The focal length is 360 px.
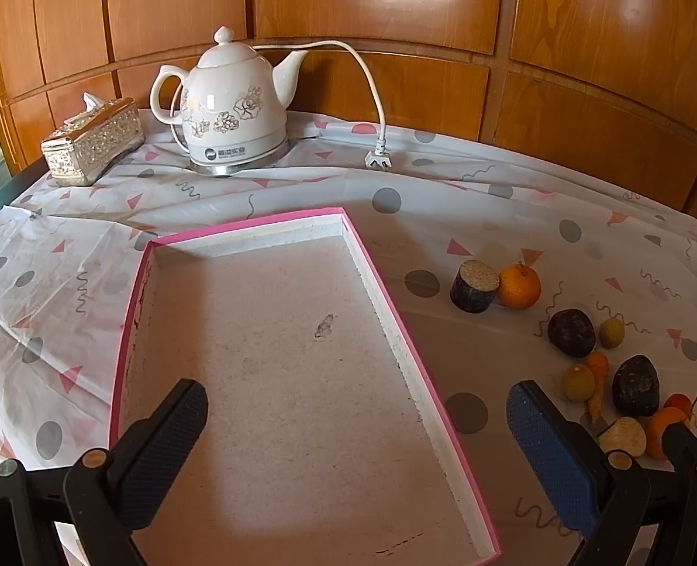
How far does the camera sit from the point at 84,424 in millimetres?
189

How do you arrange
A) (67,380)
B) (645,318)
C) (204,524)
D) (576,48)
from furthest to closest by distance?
(576,48)
(645,318)
(67,380)
(204,524)

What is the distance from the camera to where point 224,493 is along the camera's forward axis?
16.9 cm

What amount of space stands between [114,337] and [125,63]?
658mm

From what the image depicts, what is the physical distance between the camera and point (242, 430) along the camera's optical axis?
199 millimetres

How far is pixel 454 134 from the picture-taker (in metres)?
0.48

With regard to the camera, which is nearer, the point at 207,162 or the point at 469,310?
the point at 469,310

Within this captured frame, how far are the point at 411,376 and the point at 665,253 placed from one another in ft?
1.30

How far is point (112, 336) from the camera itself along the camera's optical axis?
24.8 cm

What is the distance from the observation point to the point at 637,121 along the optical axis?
0.36 meters

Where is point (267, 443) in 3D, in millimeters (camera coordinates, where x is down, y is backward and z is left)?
(95, -194, 48)

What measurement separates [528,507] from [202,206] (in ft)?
1.32

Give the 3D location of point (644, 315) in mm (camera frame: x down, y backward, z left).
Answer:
(36, -278, -305)

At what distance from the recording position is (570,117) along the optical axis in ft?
1.31

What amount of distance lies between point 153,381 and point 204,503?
0.313 feet

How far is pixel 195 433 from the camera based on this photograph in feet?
0.31

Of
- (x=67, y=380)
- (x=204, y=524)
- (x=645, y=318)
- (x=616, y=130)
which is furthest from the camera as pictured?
(x=616, y=130)

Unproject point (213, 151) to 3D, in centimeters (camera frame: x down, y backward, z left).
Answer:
(-17.2, -42.6, 17.8)

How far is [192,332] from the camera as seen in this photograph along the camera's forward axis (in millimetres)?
252

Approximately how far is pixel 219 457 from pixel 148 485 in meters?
0.13

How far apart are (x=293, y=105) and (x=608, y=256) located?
1.668 ft

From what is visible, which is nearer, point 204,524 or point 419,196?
point 204,524

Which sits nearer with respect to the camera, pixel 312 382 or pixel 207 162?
pixel 312 382
